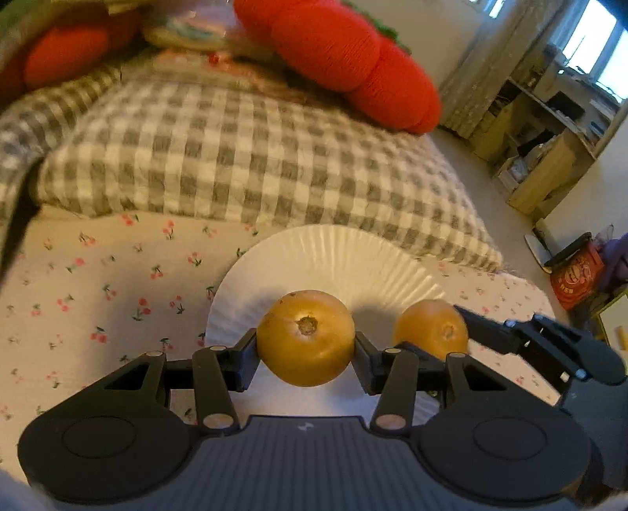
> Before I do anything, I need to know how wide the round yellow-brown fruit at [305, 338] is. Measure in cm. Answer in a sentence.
Measured across, the round yellow-brown fruit at [305, 338] comes to 4.5 centimetres.
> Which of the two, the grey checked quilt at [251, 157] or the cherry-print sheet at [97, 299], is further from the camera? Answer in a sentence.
Of the grey checked quilt at [251, 157] and the cherry-print sheet at [97, 299], the camera is farther from the grey checked quilt.
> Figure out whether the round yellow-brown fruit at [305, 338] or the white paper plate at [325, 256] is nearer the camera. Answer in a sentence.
Depth-wise, of the white paper plate at [325, 256] and the round yellow-brown fruit at [305, 338], the nearer is the round yellow-brown fruit.
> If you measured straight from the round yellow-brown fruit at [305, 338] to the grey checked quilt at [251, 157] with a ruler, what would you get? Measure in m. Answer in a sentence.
Measured point to point, the round yellow-brown fruit at [305, 338] and the grey checked quilt at [251, 157] are 0.184 metres apart.
